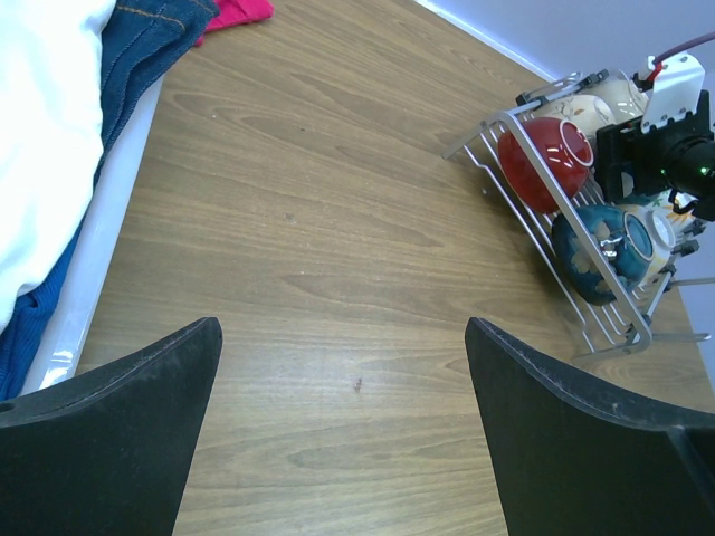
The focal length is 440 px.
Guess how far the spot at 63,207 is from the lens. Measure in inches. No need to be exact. 7 inches.
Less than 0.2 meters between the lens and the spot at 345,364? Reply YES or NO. NO.
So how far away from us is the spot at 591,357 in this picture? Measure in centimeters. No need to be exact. 51 centimeters.
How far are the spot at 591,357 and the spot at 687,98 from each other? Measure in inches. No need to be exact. 12 inches.
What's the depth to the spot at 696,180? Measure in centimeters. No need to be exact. 44 centimeters.
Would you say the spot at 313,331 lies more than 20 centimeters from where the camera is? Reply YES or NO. YES.
